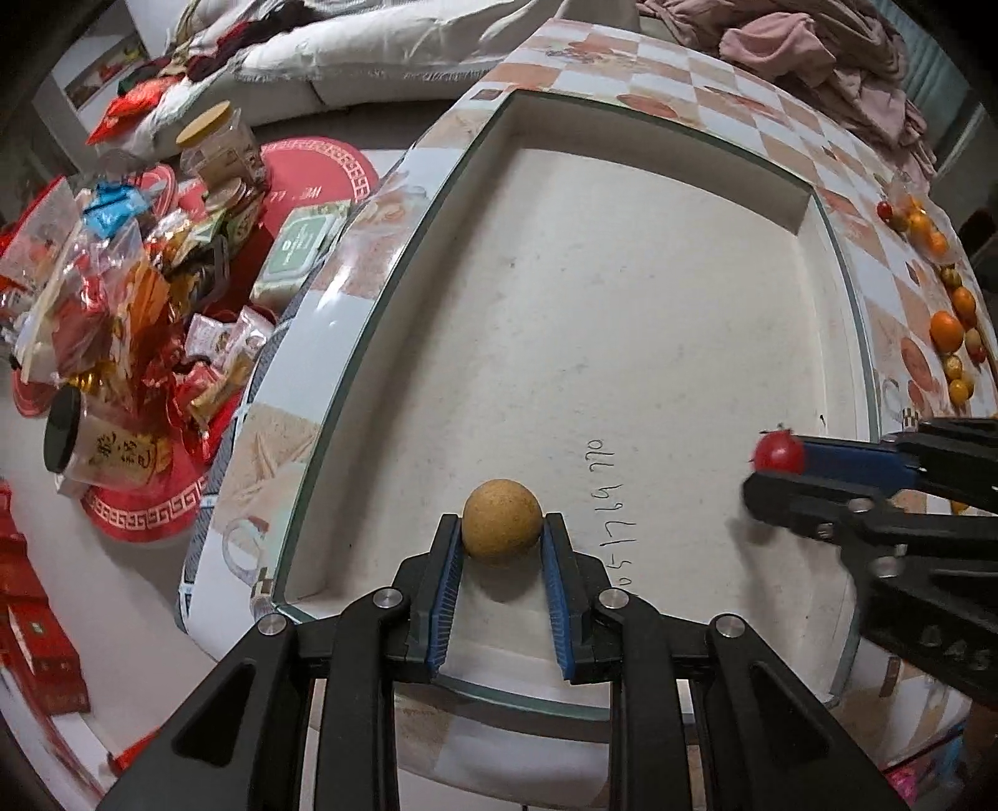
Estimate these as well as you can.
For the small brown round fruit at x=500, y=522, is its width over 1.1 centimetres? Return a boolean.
true
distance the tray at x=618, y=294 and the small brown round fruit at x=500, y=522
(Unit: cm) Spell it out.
eleven centimetres
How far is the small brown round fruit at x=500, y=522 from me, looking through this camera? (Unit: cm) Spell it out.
eleven centimetres
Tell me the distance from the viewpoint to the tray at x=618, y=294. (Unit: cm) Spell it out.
sixteen centimetres
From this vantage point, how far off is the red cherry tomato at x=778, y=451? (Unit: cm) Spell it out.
eleven centimetres
